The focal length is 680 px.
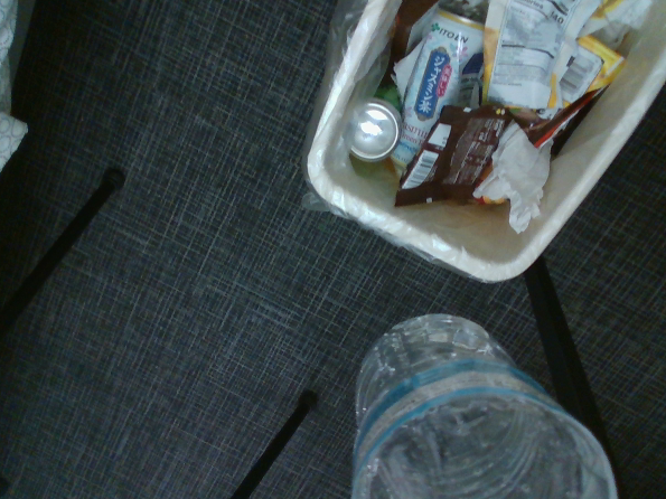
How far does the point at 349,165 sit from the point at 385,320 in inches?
19.12

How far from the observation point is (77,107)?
99.0cm

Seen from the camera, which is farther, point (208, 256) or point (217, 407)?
point (217, 407)

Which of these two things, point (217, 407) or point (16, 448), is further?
point (16, 448)

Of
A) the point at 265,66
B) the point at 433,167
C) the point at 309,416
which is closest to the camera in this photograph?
the point at 433,167

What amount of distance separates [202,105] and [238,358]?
0.410 meters

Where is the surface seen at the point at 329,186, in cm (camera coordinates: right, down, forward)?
(-0.3, -5.3, 56.8)

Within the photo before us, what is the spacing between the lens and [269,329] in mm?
1076

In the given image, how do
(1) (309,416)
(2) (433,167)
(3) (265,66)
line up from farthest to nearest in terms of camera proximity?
(1) (309,416)
(3) (265,66)
(2) (433,167)

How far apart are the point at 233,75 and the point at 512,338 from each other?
1.821ft

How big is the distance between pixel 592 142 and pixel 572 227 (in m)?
0.404

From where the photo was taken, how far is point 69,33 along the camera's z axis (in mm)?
950

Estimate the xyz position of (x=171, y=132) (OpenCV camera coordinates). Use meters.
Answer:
(-0.233, -0.169, 0.981)

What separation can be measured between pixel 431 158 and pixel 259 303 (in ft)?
1.786

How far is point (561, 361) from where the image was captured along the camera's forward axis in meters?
0.511

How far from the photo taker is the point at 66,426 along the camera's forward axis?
122.1cm

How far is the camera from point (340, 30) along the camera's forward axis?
51.9cm

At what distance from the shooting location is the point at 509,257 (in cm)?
57.0

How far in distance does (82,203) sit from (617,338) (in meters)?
0.822

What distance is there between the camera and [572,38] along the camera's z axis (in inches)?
21.25

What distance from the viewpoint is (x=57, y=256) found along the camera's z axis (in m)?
0.857

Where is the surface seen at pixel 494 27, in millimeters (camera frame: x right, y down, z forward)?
(131, -181, 553)

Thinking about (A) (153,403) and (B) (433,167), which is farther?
(A) (153,403)
